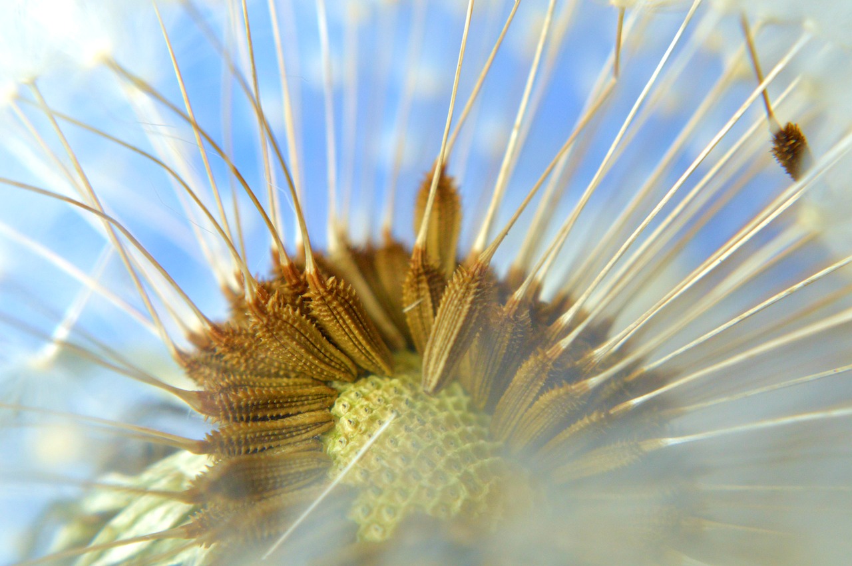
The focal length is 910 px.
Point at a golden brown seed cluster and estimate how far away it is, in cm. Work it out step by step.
Location: (430, 402)
Opposite edges: (188, 443), (655, 375)
Size in pixels = sqrt((655 - 188)^2 + (443 - 375)^2) = 472 px
True size ≈ 1.1 cm
Depth = focal length * true size / size in pixels = 910 * 1.1 / 472 = 2.1 cm
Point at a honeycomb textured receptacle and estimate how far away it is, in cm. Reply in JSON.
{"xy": [413, 453], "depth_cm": 2.1}
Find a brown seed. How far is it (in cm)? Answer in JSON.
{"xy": [263, 402], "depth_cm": 2.1}
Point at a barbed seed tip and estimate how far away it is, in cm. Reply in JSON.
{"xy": [791, 149], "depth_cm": 2.0}
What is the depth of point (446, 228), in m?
0.02
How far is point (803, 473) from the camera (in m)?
0.02
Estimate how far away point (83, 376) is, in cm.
2.6
